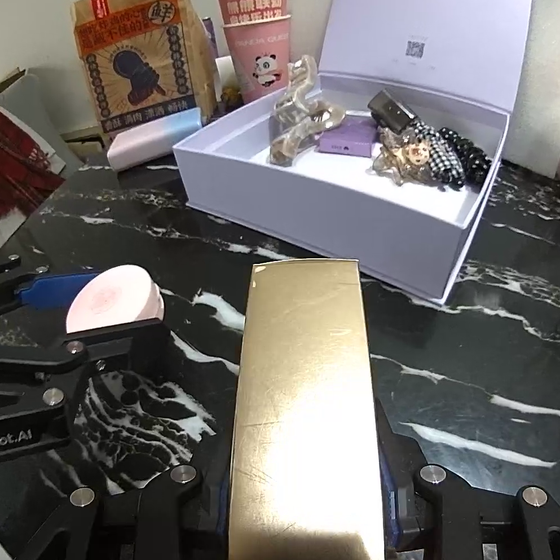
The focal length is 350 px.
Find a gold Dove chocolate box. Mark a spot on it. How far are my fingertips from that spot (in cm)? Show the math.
Where the fingertips would meet: pixel (311, 411), depth ≈ 12.9 cm
Gold Dove chocolate box: pixel (304, 517), depth ≈ 7.4 cm
Forward = object depth − fingertip depth = 7.4 − 12.9 = -5.5 cm
Right of the fingertips ≈ -0.2 cm
Down from the fingertips ≈ 1.2 cm
Total distance = √(forward² + right² + down²) = √((-5.5)² + (-0.2)² + 1.2²) = 5.6 cm
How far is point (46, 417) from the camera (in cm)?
7.9
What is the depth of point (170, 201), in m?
0.295
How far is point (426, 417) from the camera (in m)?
0.163
